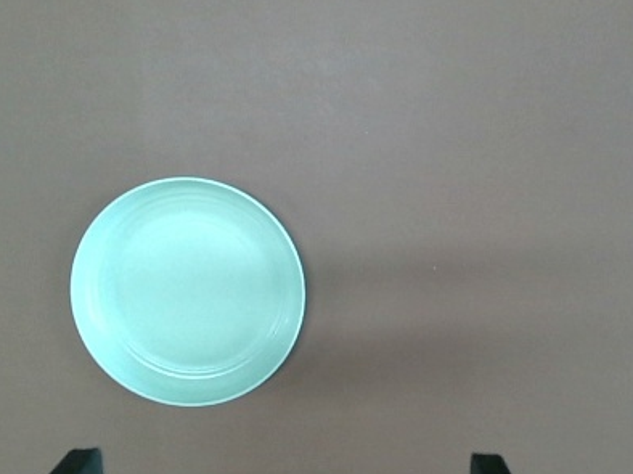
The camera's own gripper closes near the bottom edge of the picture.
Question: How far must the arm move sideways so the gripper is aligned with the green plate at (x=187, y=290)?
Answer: 0.114 meters to the left.

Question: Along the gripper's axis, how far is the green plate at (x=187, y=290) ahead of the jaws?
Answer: About 0.383 meters.

